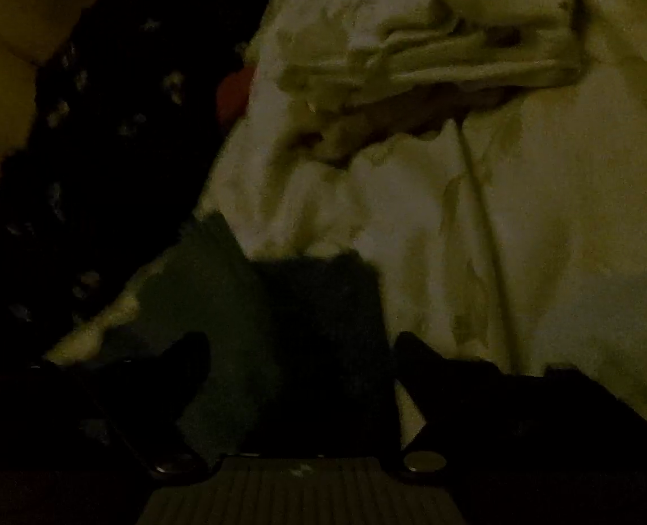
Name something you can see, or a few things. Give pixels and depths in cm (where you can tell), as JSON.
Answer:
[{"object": "pale patterned bedsheet", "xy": [573, 220], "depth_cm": 13.1}, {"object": "black patterned fabric", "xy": [108, 111], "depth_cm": 46.3}, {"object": "green garment", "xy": [266, 321]}]

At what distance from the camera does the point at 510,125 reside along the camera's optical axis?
0.574 ft

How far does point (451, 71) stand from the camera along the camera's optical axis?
18.9 cm

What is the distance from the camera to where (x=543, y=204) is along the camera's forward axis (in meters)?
0.144

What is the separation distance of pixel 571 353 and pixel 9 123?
187.0cm

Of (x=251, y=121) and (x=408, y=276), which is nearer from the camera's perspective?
(x=408, y=276)

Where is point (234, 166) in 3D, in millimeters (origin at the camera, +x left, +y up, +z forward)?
(86, 94, 400)

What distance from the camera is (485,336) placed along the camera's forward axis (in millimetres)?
129

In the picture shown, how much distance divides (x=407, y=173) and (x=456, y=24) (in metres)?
0.081

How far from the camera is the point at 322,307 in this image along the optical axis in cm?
17.1

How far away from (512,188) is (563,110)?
0.046 meters

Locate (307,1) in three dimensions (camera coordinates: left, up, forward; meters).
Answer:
(0.009, 0.180, 0.254)

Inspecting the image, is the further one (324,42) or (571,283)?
(324,42)

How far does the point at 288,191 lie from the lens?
30.0 centimetres

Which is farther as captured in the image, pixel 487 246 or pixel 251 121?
pixel 251 121

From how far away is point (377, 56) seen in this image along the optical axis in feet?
0.676

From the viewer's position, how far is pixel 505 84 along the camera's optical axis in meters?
0.181

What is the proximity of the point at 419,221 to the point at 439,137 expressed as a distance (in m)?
0.047
